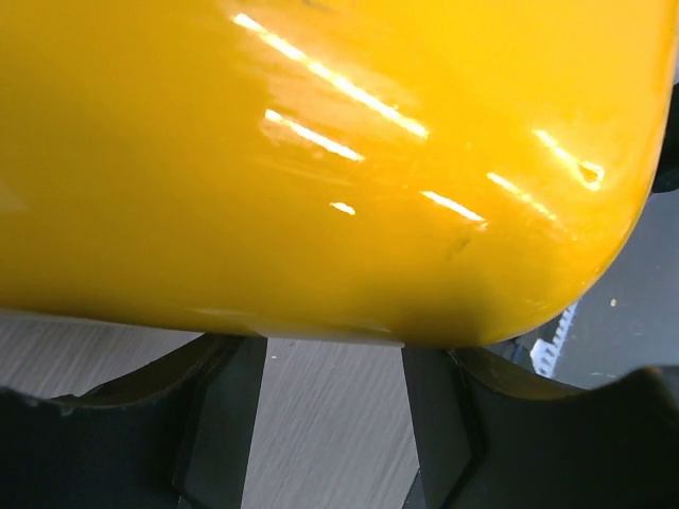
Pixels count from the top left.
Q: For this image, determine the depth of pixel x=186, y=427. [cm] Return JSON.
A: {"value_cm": 7.3}
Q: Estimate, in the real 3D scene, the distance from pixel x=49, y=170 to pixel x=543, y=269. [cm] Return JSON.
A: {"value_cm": 8.6}
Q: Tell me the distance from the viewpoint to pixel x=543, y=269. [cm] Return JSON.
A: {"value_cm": 8.1}
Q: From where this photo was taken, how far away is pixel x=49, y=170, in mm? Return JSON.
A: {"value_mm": 60}
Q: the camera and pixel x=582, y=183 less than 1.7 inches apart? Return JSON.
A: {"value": false}
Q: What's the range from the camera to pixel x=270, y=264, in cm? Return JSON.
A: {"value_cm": 7.3}
